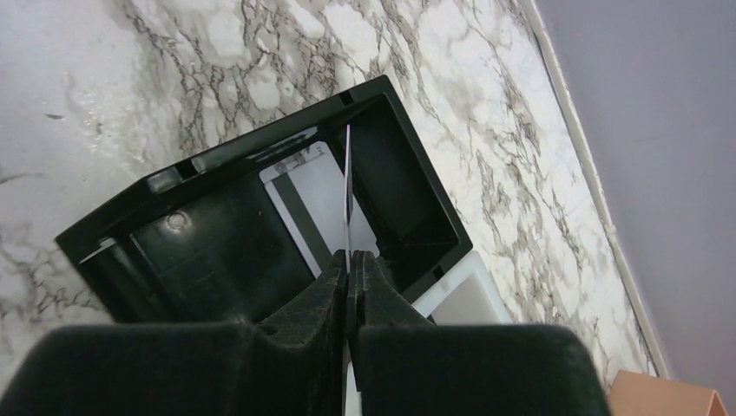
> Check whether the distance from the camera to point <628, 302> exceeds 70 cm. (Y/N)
N
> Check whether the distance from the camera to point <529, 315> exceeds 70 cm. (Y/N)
N
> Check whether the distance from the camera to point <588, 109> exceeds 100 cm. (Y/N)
N
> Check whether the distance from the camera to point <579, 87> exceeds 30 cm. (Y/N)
Y
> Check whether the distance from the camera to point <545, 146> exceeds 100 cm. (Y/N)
N
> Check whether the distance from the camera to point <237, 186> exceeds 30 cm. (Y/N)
N
